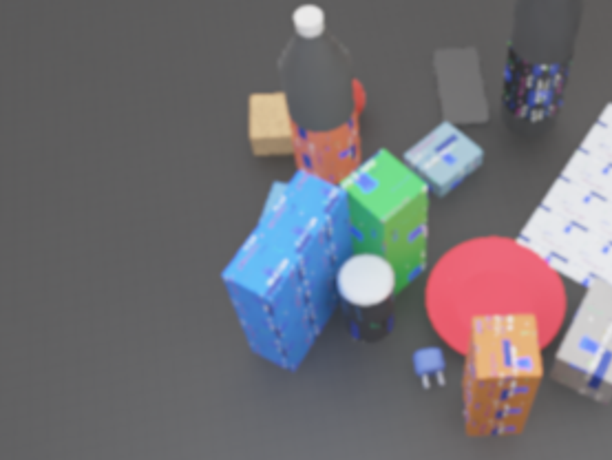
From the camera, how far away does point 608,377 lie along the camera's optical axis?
3.233ft

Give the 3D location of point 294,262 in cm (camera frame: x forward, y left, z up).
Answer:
(95.2, 1.1, -3.5)

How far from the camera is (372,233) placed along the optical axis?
102.6 cm

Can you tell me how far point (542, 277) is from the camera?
44.09 inches

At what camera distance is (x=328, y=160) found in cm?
115.3

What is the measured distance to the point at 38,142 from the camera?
4.386 ft

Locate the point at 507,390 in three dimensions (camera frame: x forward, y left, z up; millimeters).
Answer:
(904, -214, -171)

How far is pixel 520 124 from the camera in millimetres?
1241

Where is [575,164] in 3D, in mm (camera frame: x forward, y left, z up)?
(1224, -391, 96)

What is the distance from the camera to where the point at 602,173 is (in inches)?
47.70

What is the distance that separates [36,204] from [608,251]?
0.797 metres

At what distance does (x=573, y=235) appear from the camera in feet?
3.820

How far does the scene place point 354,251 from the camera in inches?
44.05

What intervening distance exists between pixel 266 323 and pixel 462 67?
1.833 ft
